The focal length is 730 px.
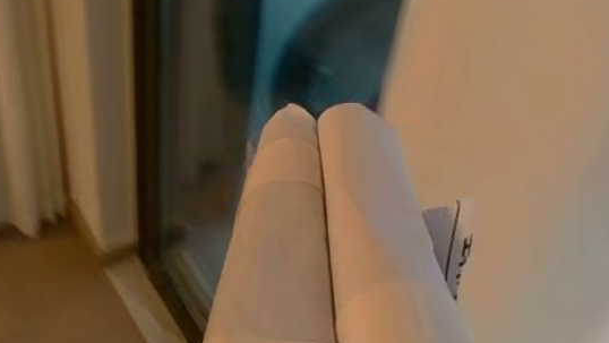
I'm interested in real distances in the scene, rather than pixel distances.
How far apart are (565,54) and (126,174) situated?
50.78 inches

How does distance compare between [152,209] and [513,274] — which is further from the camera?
[152,209]

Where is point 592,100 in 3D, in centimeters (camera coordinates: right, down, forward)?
(15.4, -3.8, 40.3)

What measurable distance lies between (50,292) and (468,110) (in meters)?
1.488

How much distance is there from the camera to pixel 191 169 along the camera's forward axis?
143.7cm

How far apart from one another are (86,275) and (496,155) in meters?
1.486

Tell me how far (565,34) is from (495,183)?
10.7cm

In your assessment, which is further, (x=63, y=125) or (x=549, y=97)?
(x=63, y=125)

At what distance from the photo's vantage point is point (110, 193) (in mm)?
1594

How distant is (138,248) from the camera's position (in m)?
1.759

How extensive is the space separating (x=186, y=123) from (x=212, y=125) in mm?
99

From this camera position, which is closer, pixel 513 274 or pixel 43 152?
pixel 513 274

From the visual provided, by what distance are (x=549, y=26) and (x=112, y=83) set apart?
3.681 feet

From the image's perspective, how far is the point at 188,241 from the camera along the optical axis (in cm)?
161.5

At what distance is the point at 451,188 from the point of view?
0.491 m

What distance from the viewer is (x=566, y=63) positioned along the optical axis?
40.3cm

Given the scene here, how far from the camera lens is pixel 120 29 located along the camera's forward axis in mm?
1332

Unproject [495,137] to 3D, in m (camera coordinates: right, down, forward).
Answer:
(0.114, -0.020, 0.451)

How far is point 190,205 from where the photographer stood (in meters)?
1.512

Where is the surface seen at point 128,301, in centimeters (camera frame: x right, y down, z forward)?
(-42.0, 31.1, 171.5)

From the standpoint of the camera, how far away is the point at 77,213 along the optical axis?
5.993 ft
